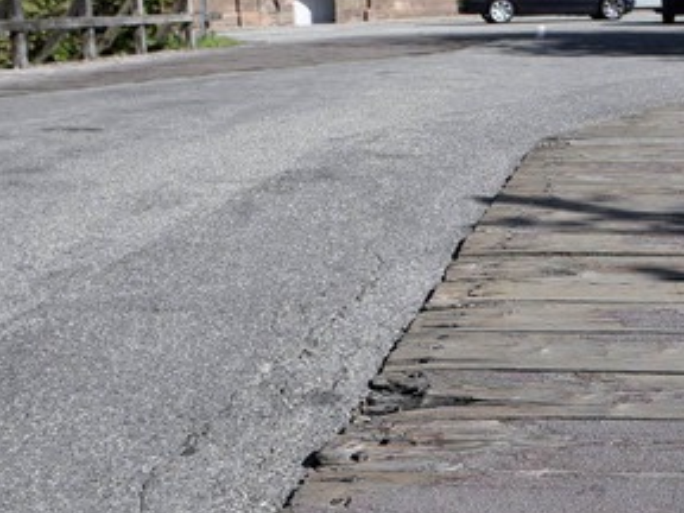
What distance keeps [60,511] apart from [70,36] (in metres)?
15.5

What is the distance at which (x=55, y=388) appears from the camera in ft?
11.2

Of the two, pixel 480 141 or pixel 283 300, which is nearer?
pixel 283 300

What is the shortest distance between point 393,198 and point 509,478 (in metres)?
3.21

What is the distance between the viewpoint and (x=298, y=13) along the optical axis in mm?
42147

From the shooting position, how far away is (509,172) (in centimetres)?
643

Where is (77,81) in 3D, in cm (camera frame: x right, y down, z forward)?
(-256, -171, 1322)

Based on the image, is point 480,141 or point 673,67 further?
point 673,67

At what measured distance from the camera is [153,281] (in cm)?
444

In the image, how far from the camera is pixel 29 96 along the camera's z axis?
11447 millimetres

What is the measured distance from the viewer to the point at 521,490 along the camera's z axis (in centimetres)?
259

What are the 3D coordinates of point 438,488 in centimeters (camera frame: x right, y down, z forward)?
(19, 45, 263)

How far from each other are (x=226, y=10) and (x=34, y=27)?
2686cm

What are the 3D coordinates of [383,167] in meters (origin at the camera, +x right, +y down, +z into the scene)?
(0.21, -0.44, 6.63)

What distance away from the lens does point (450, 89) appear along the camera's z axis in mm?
11058

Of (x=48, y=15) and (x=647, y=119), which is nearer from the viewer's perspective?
(x=647, y=119)

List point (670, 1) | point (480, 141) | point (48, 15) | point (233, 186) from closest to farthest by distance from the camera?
point (233, 186), point (480, 141), point (48, 15), point (670, 1)

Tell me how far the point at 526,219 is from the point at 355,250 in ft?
2.55

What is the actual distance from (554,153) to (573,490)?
4.55 metres

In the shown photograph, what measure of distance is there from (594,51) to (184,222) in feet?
39.7

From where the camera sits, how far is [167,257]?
4783 mm

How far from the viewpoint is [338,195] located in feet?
19.2

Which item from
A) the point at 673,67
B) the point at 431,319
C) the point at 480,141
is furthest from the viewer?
the point at 673,67
